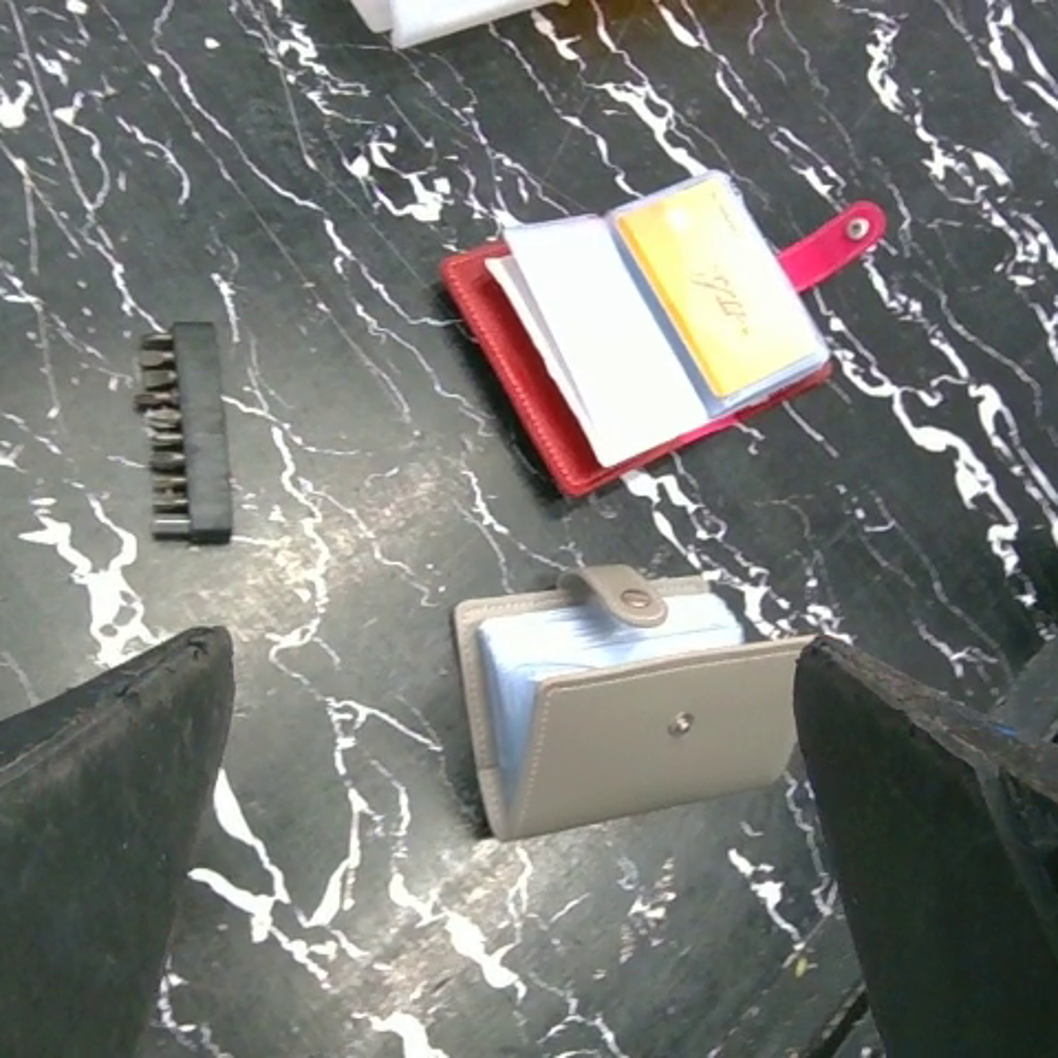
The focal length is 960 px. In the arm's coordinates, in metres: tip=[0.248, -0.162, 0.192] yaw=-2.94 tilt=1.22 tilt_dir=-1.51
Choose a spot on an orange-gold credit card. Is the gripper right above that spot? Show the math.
Orange-gold credit card: pixel (688, 230)
Going straight down, the gripper lands at: (313, 755)
Gap right in the image: about 0.133 m
Gap up in the image: about 0.215 m
Image right, in the arm's axes = (cos(yaw), sin(yaw)) = (cos(-2.94), sin(-2.94)) = (-0.980, -0.200)
Image up, in the arm's axes = (-sin(yaw), cos(yaw)) = (0.200, -0.980)
Move = gap right * image right + gap up * image up = 0.133 * (-0.980, -0.200) + 0.215 * (0.200, -0.980) = (-0.087, -0.237) m
Target = tip + move = (0.248, -0.162) + (-0.087, -0.237) = (0.161, -0.399) m
Distance to move = sqrt((-0.087)^2 + (-0.237)^2) = 0.252 m
Lined up (within 0.02 m)? 0.252 >= 0.02, so no
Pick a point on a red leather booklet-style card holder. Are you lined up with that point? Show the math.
Red leather booklet-style card holder: pixel (843, 241)
Going straight down, the gripper lands at: (313, 755)
Gap right in the image: about 0.218 m
Gap up in the image: about 0.236 m
Image right, in the arm's axes = (cos(yaw), sin(yaw)) = (cos(-2.94), sin(-2.94)) = (-0.980, -0.200)
Image up, in the arm's axes = (-sin(yaw), cos(yaw)) = (0.200, -0.980)
Move = gap right * image right + gap up * image up = 0.218 * (-0.980, -0.200) + 0.236 * (0.200, -0.980) = (-0.166, -0.275) m
Target = tip + move = (0.248, -0.162) + (-0.166, -0.275) = (0.082, -0.437) m
Distance to move = sqrt((-0.166)^2 + (-0.275)^2) = 0.321 m
Lined up (within 0.02 m)? 0.321 >= 0.02, so no
